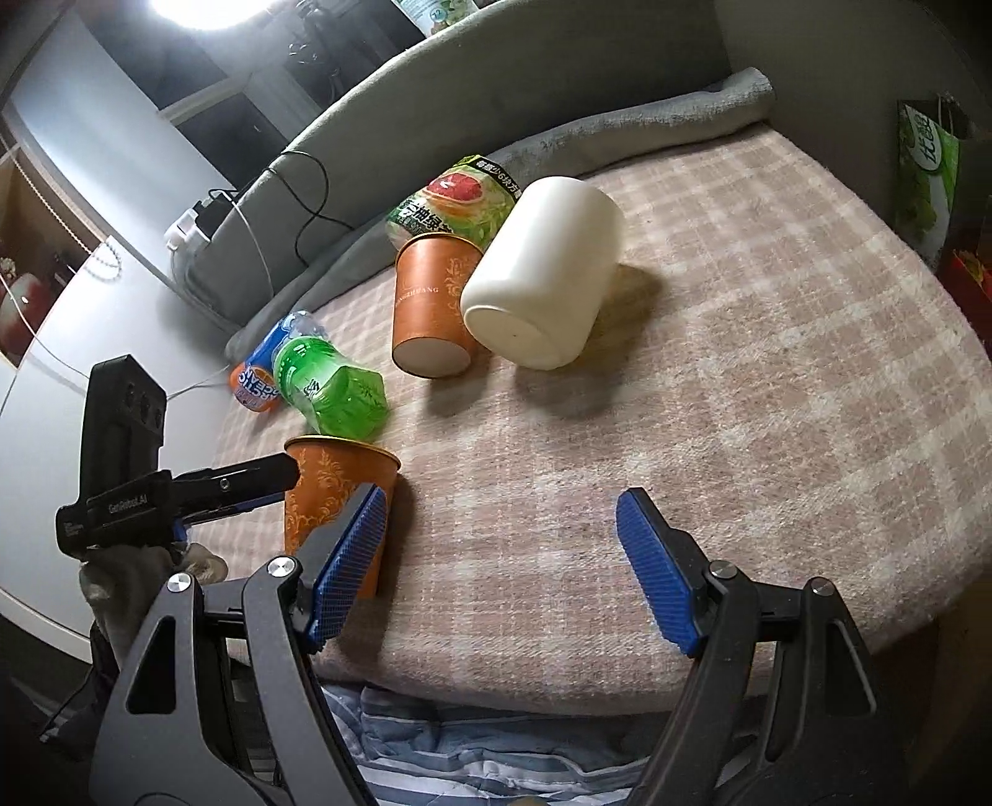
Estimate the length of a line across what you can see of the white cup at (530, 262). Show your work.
Physical size ≈ 6.6 cm
Endpoints: (491, 243), (603, 299)
Size in the image = √((603 - 491)² + (299 - 243)²) = 125 px
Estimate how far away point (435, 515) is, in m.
0.207
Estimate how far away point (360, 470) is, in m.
0.196
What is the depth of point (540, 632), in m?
0.144
